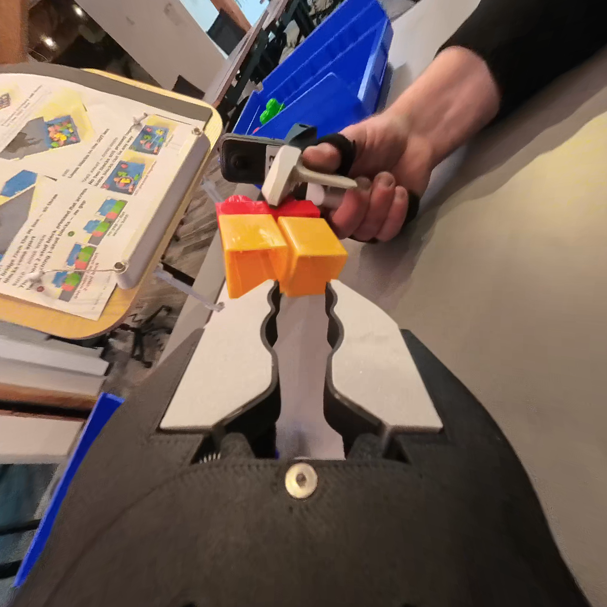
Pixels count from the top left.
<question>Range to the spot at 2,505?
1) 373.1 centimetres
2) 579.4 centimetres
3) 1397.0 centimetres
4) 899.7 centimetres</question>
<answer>1)</answer>
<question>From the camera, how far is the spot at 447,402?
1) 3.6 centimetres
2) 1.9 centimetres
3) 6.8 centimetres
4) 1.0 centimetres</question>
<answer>3)</answer>
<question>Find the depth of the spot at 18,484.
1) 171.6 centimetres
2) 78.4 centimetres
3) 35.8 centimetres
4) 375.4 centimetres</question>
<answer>4)</answer>
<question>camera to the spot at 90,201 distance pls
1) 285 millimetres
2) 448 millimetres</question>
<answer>1)</answer>
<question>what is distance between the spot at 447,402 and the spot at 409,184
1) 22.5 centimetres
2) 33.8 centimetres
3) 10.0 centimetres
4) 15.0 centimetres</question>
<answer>1)</answer>
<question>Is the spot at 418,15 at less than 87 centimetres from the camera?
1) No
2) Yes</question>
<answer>2)</answer>
